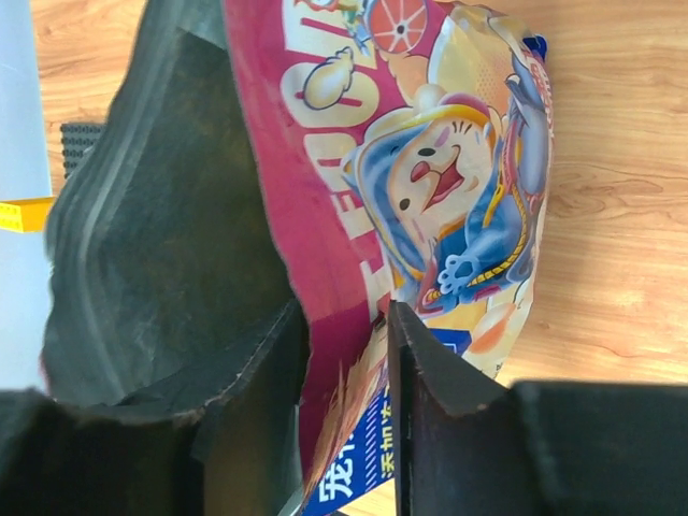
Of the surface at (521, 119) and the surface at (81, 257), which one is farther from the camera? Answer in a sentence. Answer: Out of the surface at (81, 257) and the surface at (521, 119), the one further from the camera is the surface at (521, 119).
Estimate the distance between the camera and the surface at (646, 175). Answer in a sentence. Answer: The range from the camera to the surface at (646, 175) is 0.323 metres.
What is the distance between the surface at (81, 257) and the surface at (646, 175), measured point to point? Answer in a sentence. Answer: The direct distance between the surface at (81, 257) and the surface at (646, 175) works out to 0.354 metres.
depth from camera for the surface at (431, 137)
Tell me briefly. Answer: The depth at the surface at (431, 137) is 0.176 metres.
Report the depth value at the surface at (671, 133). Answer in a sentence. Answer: The range from the camera to the surface at (671, 133) is 0.311 metres.
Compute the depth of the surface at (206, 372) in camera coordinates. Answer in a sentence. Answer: The distance from the camera to the surface at (206, 372) is 0.088 metres.
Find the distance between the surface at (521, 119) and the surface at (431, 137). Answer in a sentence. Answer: The distance from the surface at (521, 119) to the surface at (431, 137) is 0.073 metres.
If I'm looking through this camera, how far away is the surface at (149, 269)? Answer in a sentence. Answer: In camera coordinates, the surface at (149, 269) has a depth of 0.138 metres.
